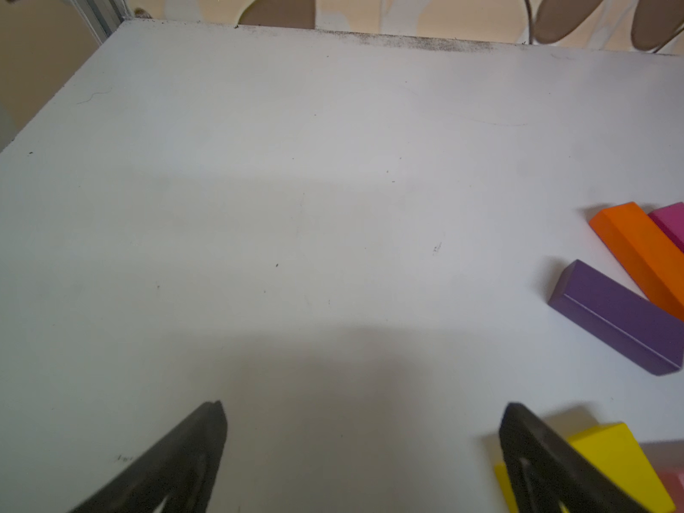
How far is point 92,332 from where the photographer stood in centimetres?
16.2

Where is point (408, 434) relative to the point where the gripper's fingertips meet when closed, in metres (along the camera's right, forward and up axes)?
(0.024, 0.036, -0.028)

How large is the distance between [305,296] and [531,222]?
0.525 ft

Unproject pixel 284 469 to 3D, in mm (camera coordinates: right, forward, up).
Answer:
(-24, 128, -87)

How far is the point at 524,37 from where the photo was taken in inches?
13.31

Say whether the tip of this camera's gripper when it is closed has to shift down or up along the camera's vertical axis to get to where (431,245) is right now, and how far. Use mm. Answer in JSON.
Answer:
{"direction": "up", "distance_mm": 57}

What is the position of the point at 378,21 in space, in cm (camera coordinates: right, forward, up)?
(4.5, 34.4, 26.8)

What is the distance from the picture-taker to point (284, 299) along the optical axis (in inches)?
6.57

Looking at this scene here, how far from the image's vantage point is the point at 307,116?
25.1cm

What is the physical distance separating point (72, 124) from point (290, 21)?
0.830 ft

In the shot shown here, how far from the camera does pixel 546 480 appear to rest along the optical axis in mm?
69

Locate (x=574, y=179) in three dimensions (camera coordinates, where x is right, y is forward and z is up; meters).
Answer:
(0.181, 0.208, 0.056)

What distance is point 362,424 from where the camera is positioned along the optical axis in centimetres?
13.4

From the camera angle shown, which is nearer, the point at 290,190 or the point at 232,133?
the point at 290,190

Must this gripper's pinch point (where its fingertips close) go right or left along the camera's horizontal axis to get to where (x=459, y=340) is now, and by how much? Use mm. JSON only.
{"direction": "right", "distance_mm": 57}

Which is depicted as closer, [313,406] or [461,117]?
[313,406]

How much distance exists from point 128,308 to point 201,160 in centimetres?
11.1

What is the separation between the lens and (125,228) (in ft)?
0.64

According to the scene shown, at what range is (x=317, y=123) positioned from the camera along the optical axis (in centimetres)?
24.5

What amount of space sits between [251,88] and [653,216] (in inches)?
12.98

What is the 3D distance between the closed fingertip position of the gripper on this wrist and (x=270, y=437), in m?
0.06

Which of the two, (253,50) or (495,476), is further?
(253,50)

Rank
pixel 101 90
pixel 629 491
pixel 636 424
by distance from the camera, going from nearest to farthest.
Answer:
pixel 629 491 < pixel 636 424 < pixel 101 90

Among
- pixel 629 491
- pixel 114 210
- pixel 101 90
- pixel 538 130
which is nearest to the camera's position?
pixel 629 491

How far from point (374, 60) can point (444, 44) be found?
90mm

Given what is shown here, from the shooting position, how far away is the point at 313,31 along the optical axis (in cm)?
32.8
